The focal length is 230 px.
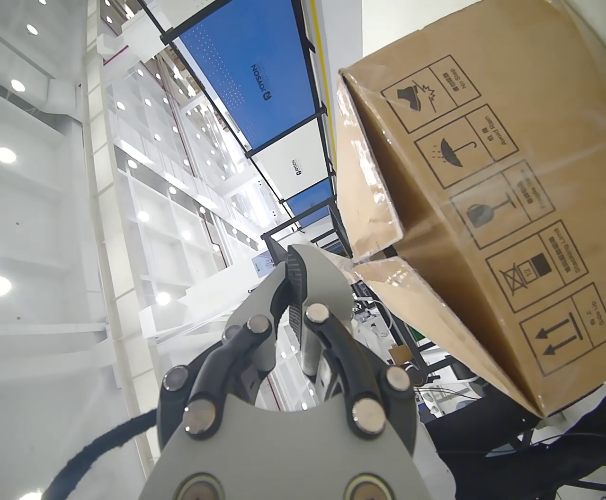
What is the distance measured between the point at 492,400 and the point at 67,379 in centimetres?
380.9

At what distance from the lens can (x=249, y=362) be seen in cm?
7.6

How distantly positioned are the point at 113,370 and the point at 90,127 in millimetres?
3781

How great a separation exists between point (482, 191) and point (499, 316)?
0.062 meters

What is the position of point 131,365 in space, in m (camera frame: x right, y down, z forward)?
(-2.188, 1.567, 2.980)

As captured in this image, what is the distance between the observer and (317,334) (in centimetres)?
8.0

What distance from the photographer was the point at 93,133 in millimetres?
3484

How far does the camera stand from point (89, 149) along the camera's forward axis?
11.373 feet

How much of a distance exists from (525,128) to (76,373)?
12.880ft

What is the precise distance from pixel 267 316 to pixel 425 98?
13.8cm

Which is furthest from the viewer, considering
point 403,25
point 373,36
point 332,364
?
point 373,36

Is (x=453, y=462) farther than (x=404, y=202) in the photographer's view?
Yes

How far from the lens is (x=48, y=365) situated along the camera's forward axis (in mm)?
2309

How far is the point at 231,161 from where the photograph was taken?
6.243 meters

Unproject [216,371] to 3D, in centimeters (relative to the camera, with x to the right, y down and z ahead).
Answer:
(-2.3, 3.6, 6.6)

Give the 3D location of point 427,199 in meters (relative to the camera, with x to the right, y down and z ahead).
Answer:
(0.069, -0.026, 0.116)

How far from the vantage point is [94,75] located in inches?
141.38

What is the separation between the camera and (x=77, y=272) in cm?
299.4

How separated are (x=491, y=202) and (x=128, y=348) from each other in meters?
3.990

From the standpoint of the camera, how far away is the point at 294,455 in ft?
0.160

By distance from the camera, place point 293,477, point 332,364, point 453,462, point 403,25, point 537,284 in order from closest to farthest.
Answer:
point 293,477 → point 332,364 → point 537,284 → point 403,25 → point 453,462

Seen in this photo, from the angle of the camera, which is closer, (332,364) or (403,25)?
(332,364)
